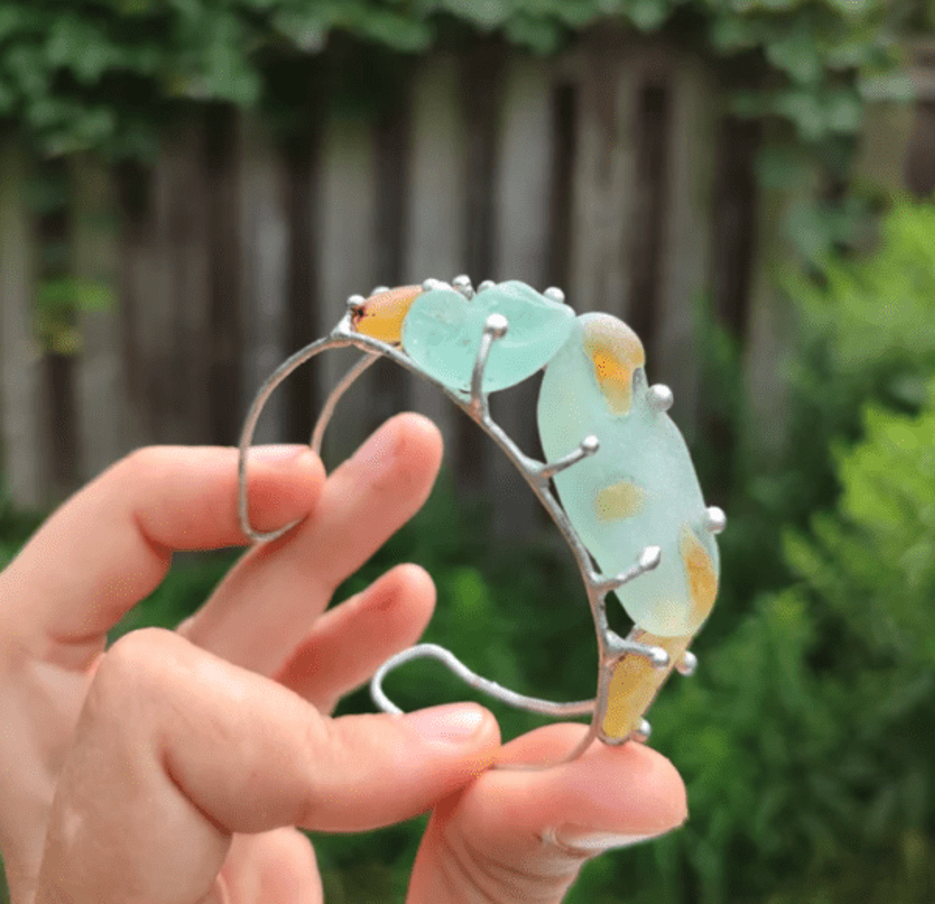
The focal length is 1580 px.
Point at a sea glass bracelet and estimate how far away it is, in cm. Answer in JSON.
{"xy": [580, 473], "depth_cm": 20.0}
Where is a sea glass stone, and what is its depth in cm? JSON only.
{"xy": [628, 476], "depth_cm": 20.0}
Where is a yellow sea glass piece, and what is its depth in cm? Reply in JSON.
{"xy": [638, 685], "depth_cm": 20.2}
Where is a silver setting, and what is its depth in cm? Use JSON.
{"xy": [541, 490], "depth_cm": 19.5}
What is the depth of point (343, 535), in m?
0.246
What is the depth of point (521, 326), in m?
0.204
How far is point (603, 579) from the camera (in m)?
0.196
